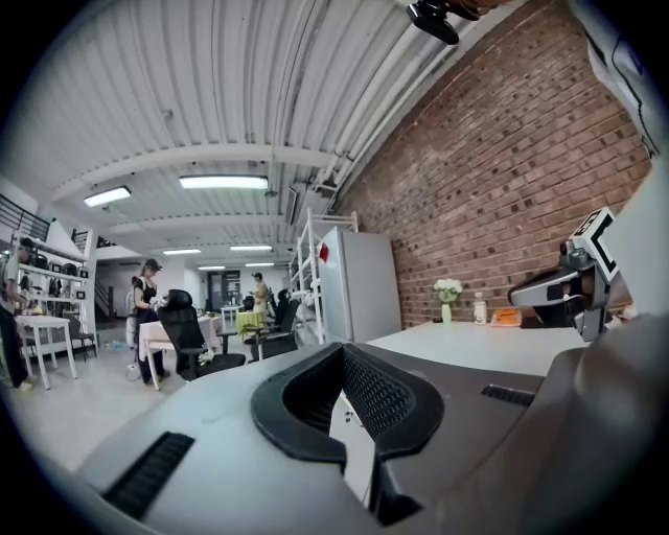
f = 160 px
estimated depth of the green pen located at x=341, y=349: No green pen in view
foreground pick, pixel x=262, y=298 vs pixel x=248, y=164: Pixel x=248, y=164
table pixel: x=470, y=346
